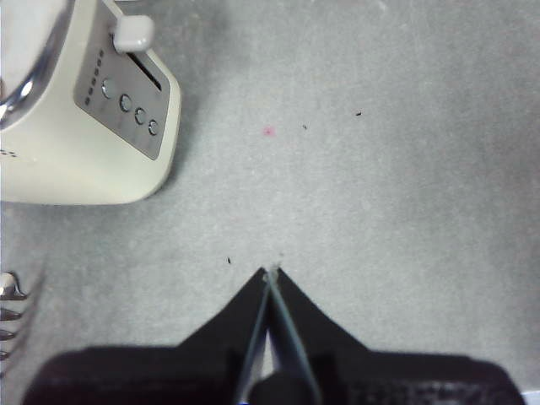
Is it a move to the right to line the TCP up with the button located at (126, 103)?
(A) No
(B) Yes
(A) No

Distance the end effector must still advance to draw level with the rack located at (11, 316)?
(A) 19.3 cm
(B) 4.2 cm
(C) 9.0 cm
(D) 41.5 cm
(A) 19.3 cm

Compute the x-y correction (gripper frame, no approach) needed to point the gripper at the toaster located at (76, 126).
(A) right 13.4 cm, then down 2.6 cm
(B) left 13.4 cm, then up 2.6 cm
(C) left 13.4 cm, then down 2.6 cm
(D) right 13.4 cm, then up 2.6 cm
(B) left 13.4 cm, then up 2.6 cm

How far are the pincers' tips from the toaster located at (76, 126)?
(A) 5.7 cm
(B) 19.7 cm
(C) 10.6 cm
(B) 19.7 cm

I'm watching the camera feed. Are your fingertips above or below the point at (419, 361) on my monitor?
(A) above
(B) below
(A) above

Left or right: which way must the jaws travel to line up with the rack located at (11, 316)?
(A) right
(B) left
(B) left

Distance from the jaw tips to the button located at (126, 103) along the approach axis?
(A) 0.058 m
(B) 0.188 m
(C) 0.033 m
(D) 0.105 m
(B) 0.188 m

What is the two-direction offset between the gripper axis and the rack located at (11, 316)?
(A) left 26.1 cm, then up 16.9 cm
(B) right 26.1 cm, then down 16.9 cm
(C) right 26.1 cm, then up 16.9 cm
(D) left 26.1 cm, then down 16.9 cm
(D) left 26.1 cm, then down 16.9 cm

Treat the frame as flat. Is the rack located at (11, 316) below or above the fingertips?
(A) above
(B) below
(B) below

